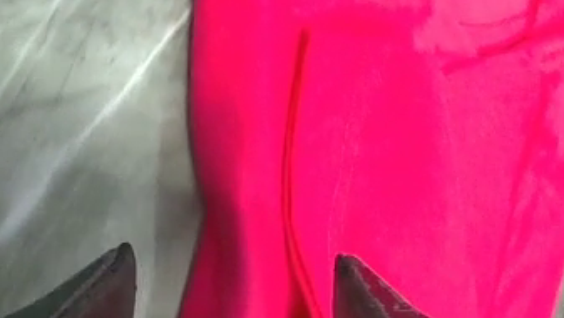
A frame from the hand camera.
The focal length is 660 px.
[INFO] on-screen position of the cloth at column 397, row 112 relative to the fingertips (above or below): above
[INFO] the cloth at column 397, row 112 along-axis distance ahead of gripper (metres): 0.076
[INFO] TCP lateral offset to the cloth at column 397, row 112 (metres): right 0.051
